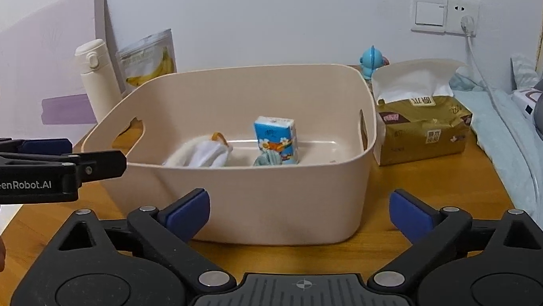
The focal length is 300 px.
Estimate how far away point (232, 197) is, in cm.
22.8
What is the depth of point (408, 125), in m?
0.349
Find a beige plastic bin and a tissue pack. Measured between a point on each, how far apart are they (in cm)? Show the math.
Beige plastic bin: at (311, 201), depth ≈ 23.1 cm
Tissue pack: at (420, 128), depth ≈ 35.0 cm
Difference in the image plane ≈ 14.9 cm
Depth difference = 35.0 - 23.1 = 11.9 cm
Total distance = √(difference in the image plane² + depth difference²) = √(14.9² + 11.9²) = 19.1 cm
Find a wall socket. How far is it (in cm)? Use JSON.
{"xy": [459, 8], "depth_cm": 59.0}
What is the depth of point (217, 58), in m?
0.716
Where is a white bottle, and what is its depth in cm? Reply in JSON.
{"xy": [97, 76], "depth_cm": 42.3}
